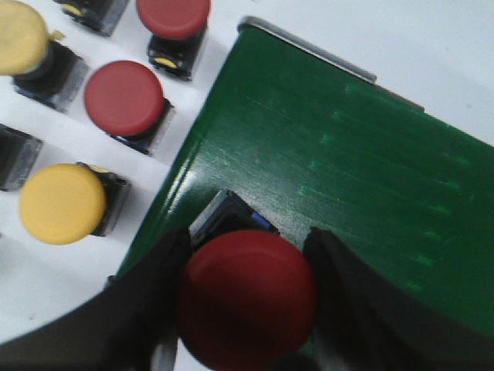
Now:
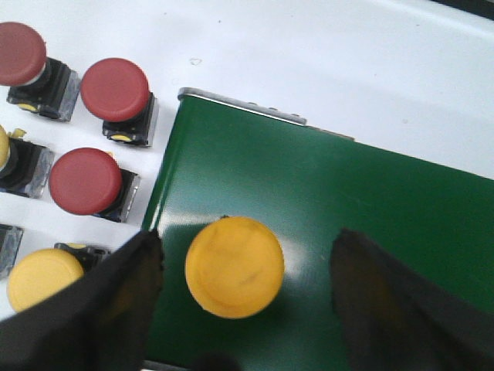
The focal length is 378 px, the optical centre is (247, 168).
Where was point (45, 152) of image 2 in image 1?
[79, 64]
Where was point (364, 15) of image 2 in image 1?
out of view
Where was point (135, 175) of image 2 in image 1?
[171, 107]
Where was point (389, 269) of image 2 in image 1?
on the gripper
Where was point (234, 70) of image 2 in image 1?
[295, 15]
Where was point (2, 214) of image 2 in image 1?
[24, 122]
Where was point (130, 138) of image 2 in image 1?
[176, 65]
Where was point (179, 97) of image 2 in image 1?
[239, 26]
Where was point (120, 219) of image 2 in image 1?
[148, 151]
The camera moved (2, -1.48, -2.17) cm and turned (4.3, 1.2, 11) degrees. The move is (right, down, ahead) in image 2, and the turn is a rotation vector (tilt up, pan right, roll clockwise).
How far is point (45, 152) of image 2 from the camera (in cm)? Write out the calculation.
Match in image 1: (79, 64)
Lens distortion: small
Corrected for the turn = (79, 64) rotated by (-4.3, -1.2, -11) degrees = (58, 127)
Parallax in y = 127 - 152 = -25 px
Pixels from centre = 127 - 168 = -41 px
Depth = (focal length * move down - pixels from centre * move ahead) / parallax = (378 * (-1.48) - (-41) * (-2.17)) / (-25) = (-559.44 - 88.97) / (-25) = -648.41 / (-25) = 25.9 cm
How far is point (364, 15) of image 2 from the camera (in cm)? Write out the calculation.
Match in image 1: out of view, so can't triangulate
Depth by eye ≈ 32.8 cm
